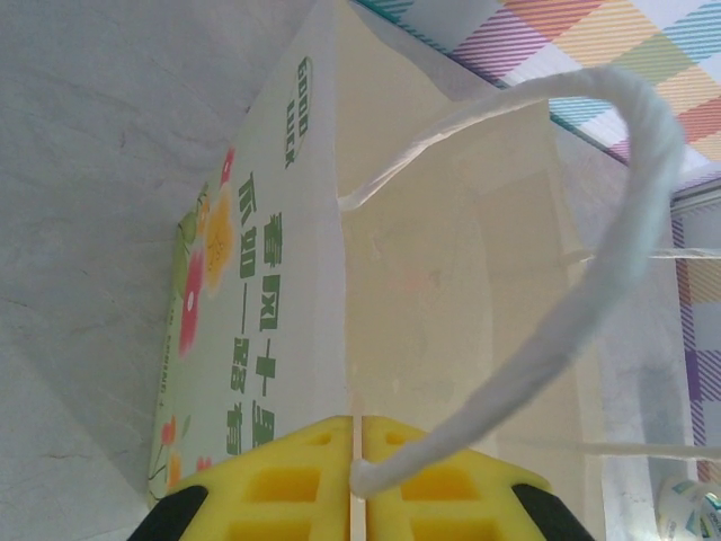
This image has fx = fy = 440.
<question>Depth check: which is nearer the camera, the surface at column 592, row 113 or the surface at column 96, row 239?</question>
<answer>That's the surface at column 96, row 239.</answer>
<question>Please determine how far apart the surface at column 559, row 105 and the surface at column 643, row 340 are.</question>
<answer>Estimated: 15.3in.</answer>
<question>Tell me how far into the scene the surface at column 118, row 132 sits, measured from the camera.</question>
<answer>About 13.6in.</answer>
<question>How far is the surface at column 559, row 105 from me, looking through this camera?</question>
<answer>I'd say 26.0in.</answer>
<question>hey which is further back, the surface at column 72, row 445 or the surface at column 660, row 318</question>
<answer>The surface at column 660, row 318 sits farther back.</answer>
